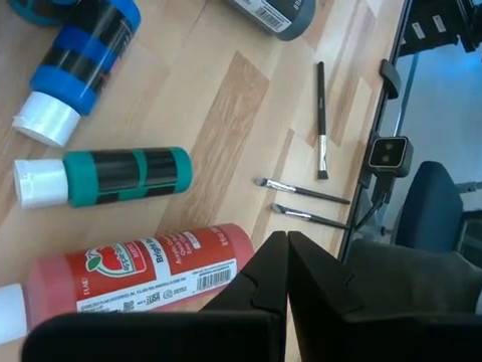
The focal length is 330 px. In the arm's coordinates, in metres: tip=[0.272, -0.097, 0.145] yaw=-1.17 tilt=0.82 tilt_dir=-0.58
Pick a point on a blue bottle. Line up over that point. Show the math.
Blue bottle: at (92, 40)
Spot straight below the gripper: (127, 223)
Offset right in the picture: about -0.036 m
Offset up in the picture: about 0.107 m
Picture right, in the arm's axes = (cos(yaw), sin(yaw)) = (cos(-1.17), sin(-1.17)) = (0.390, -0.921)
Picture up, in the arm's axes = (-sin(yaw), cos(yaw)) = (0.921, 0.390)
Move = offset right * picture right + offset up * picture up = -0.036 * (0.390, -0.921) + 0.107 * (0.921, 0.390) = (0.085, 0.075) m
Goal = tip + move = (0.272, -0.097) + (0.085, 0.075) = (0.357, -0.022) m
Distance to move = sqrt(0.085^2 + 0.075^2) = 0.113 m
Already lined up (within 0.02 m)? 0.113 >= 0.02, so no
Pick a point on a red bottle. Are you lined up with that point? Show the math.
Red bottle: at (146, 275)
Spot straight below the gripper: (127, 223)
Offset right in the picture: about -0.004 m
Offset up in the picture: about -0.028 m
Picture right, in the arm's axes = (cos(yaw), sin(yaw)) = (cos(-1.17), sin(-1.17)) = (0.390, -0.921)
Picture up, in the arm's axes = (-sin(yaw), cos(yaw)) = (0.921, 0.390)
Move = offset right * picture right + offset up * picture up = -0.004 * (0.390, -0.921) + (-0.028) * (0.921, 0.390) = (-0.027, -0.007) m
Goal = tip + move = (0.272, -0.097) + (-0.027, -0.007) = (0.245, -0.104) m
Distance to move = sqrt((-0.027)^2 + (-0.007)^2) = 0.028 m
Lined up (within 0.02 m)? 0.028 >= 0.02, so no
